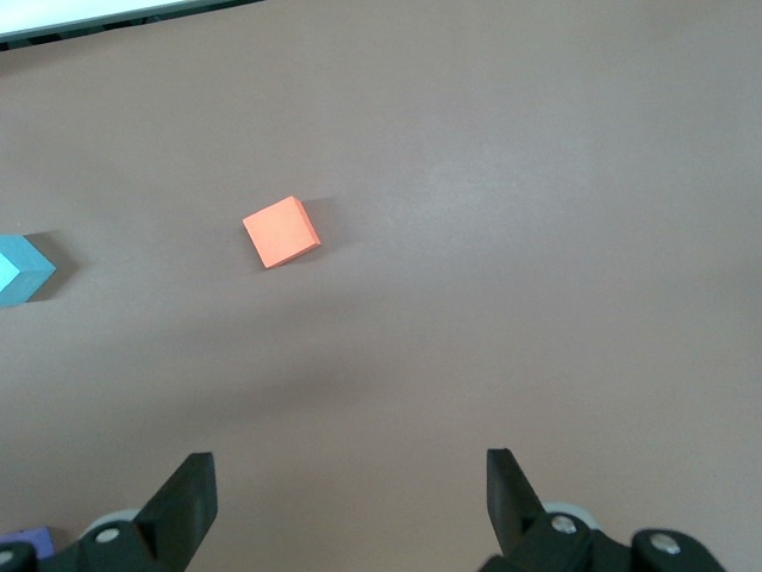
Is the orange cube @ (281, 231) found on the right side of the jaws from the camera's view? no
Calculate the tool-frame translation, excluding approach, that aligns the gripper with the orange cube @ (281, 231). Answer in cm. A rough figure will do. You'd move 10 centimeters to the left and 8 centimeters up.
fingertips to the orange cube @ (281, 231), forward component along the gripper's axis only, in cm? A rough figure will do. 36 centimeters from the fingertips.
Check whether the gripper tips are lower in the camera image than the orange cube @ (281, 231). Yes.
